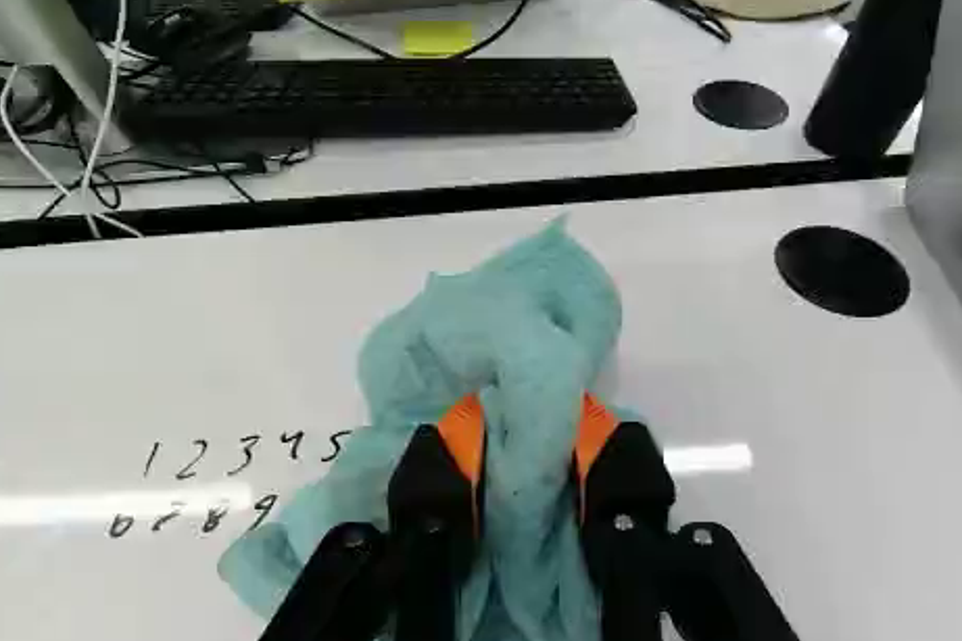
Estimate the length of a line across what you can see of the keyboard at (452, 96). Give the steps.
Physical size ≈ 42.4 cm
Endpoints: (138, 103), (628, 93)
Size in the image = √((628 - 138)² + (103 - 93)²) = 490 px
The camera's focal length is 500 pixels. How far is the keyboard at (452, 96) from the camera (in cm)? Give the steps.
Depth = focal length × physical size / size in the image = 500 × 42.4 / 490 = 43.3 cm
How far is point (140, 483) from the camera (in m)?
0.258
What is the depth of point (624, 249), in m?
0.368
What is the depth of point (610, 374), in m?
0.300
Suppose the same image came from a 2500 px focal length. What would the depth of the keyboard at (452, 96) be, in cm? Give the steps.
Depth = focal length × physical size / size in the image = 2500 × 42.4 / 490 = 216.3 cm
